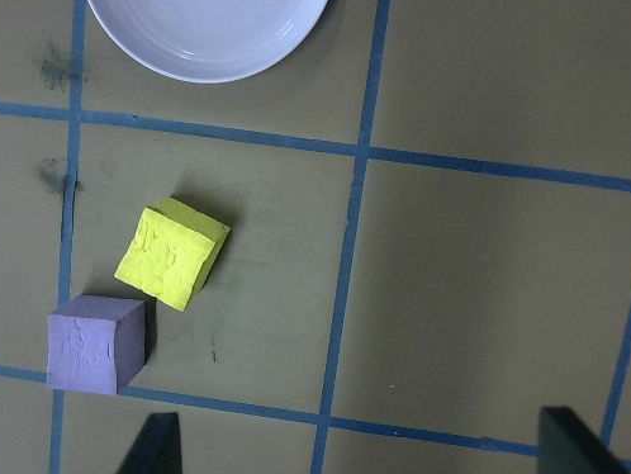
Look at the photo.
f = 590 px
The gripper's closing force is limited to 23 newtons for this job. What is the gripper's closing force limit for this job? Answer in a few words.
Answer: 23 newtons
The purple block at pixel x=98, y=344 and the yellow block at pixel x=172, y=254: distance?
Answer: 9.6 centimeters
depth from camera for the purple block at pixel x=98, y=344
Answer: 45.9 centimeters
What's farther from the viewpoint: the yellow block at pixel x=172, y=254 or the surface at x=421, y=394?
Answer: The surface at x=421, y=394
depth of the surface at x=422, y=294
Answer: 49.5 centimeters
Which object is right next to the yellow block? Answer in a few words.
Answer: The purple block
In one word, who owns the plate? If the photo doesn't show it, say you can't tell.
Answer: Can't tell
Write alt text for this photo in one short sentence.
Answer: Two colored blocks and a pale plate sit on a tan surface marked with a grid of blue lines.
